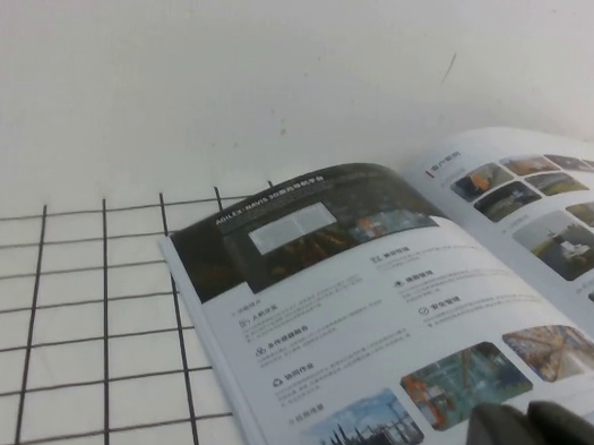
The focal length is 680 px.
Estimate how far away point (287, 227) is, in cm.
50.2
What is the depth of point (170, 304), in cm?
47.1
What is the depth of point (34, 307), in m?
0.47
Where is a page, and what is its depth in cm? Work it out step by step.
Location: (358, 322)
Edges: (232, 404), (517, 276)
Size in pixels = √((517 − 232)² + (404 − 276)²) = 312 px
Real size ≈ 19.7 cm
Distance = focal length × real size ÷ size in pixels = 680 × 19.7 ÷ 312 = 42.9 cm
